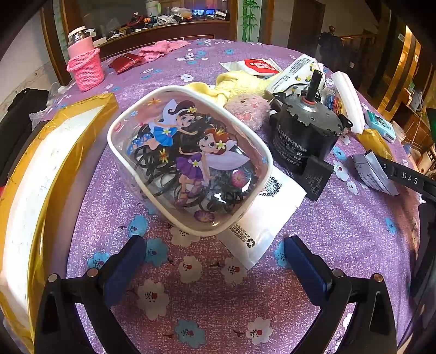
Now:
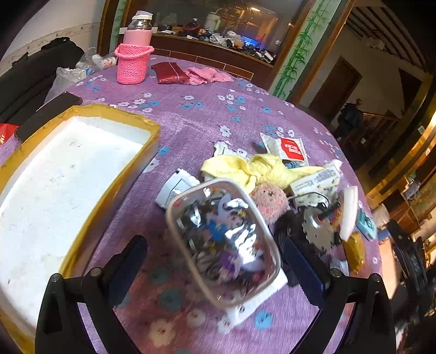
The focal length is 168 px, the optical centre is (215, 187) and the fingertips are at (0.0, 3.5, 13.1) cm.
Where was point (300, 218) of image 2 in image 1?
[284, 107]
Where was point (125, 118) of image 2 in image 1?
[85, 106]
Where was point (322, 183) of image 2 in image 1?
[299, 73]
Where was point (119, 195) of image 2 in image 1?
[86, 163]
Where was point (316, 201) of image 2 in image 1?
[299, 90]
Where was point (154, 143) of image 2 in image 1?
[112, 110]
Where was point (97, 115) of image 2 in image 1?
[64, 119]
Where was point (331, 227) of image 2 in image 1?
[331, 111]
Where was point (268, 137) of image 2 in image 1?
[229, 63]
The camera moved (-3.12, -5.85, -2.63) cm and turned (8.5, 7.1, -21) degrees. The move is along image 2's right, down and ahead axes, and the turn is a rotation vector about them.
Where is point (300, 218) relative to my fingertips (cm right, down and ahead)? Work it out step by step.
Match in image 1: (284, 107)
Lens distortion: too large to triangulate
Estimated depth ≈ 15.7 cm
Right of the camera ≈ 8.9 cm
Down from the camera ≈ 3.2 cm
Offset = (right, down, depth) - fingertips = (8.9, 3.2, 15.7) - (0.0, 3.5, 13.1) = (8.9, -0.3, 2.6) cm
Would the fingertips close on that exact spot? no
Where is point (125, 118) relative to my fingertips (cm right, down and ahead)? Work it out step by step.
Match in image 1: (85, 106)
Lens distortion: too large to triangulate
Estimated depth ≈ 17.9 cm
Right of the camera ≈ -11.5 cm
Down from the camera ≈ -8.8 cm
Offset = (right, down, depth) - fingertips = (-11.5, -8.8, 17.9) - (0.0, 3.5, 13.1) = (-11.5, -12.3, 4.8) cm
Would the fingertips close on that exact spot? no
